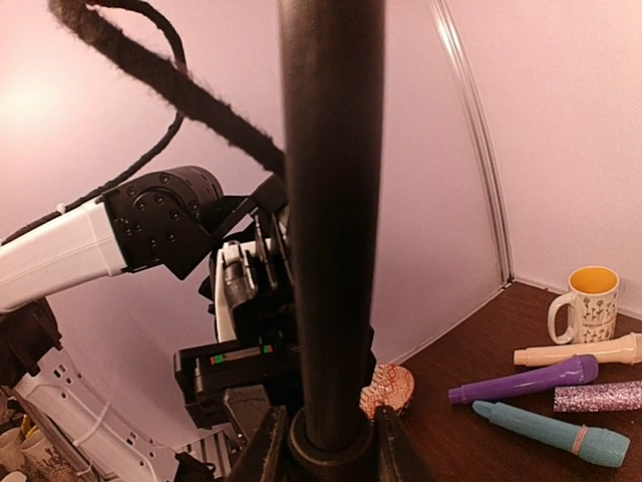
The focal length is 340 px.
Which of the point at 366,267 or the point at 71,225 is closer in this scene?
the point at 366,267

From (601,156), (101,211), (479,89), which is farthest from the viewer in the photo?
(479,89)

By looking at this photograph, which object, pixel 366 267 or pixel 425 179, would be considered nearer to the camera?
pixel 366 267

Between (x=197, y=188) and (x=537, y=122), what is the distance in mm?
611

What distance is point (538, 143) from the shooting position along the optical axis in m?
0.55

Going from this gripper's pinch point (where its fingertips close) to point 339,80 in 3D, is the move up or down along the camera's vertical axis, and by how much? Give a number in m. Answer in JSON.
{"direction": "up", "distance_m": 0.069}

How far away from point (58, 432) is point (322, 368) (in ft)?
2.18

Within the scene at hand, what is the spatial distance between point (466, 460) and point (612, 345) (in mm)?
280

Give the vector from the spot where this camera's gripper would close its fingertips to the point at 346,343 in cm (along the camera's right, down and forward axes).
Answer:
(0.1, -3.9, -4.4)

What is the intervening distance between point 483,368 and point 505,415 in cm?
13.7

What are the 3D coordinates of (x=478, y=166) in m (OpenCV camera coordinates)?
(0.337, -0.160, 0.689)

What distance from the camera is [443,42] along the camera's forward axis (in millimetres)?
613

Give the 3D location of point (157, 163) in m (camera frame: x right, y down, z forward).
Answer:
(-0.252, -0.114, 0.461)

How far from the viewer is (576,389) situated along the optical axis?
1.126ft

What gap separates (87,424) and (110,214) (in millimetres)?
239

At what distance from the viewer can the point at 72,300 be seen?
43.5cm

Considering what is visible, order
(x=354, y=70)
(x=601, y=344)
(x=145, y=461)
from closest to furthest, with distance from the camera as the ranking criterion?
1. (x=354, y=70)
2. (x=145, y=461)
3. (x=601, y=344)

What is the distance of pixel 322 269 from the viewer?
0.127 ft

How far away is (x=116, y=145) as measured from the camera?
1.407ft

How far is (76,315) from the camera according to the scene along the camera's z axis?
43.9 centimetres

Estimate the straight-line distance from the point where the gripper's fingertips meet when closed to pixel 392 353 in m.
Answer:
0.62

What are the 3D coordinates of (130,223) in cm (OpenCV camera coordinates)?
(-12.1, -1.0, 18.8)

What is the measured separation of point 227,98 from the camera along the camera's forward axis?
480 mm

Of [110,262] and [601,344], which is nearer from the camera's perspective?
[110,262]

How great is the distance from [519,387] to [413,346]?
0.29 m

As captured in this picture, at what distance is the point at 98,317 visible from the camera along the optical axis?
45.5cm

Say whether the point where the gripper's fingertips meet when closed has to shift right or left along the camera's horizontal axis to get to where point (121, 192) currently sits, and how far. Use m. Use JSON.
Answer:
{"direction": "left", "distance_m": 0.128}
